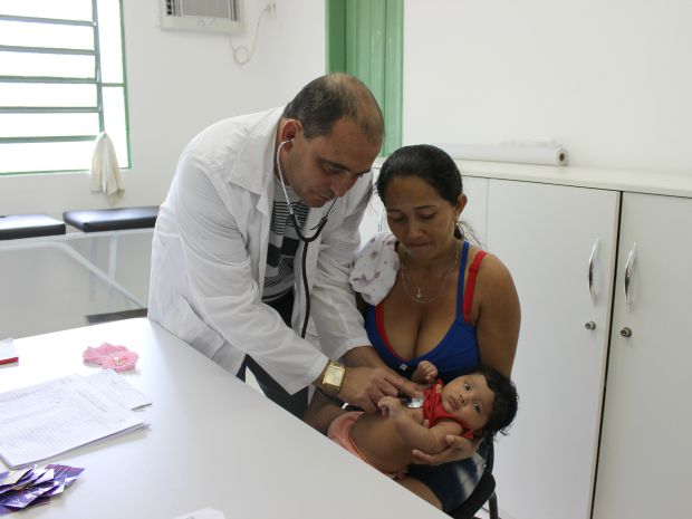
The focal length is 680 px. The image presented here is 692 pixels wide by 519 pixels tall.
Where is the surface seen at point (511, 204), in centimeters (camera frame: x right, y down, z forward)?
(58, -19, 238)

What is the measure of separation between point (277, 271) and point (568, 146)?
56.8 inches

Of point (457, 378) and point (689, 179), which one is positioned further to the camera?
point (689, 179)

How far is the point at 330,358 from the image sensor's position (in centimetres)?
182

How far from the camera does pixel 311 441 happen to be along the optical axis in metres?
1.32

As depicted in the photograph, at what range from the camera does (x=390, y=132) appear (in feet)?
11.7

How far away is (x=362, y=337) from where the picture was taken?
173 centimetres

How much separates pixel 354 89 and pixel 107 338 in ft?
3.22

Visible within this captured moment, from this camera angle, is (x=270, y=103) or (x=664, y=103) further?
(x=270, y=103)

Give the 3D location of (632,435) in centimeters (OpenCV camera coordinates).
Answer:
(90, 55, 214)

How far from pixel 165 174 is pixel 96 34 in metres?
0.90

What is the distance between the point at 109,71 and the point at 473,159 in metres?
2.35

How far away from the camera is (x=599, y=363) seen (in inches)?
86.4

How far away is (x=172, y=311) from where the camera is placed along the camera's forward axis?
188cm

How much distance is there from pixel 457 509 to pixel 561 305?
3.11ft

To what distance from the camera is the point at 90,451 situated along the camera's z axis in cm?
129

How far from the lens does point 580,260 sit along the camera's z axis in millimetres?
2199

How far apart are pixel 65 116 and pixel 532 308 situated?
9.82 feet

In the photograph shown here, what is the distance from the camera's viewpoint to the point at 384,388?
158 centimetres

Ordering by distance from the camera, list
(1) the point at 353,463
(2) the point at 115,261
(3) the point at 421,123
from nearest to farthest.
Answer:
(1) the point at 353,463, (3) the point at 421,123, (2) the point at 115,261

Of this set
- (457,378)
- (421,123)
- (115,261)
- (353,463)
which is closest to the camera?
(353,463)

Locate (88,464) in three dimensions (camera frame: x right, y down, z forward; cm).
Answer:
(-47, 37, 124)

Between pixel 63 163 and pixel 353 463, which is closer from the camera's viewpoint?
pixel 353 463
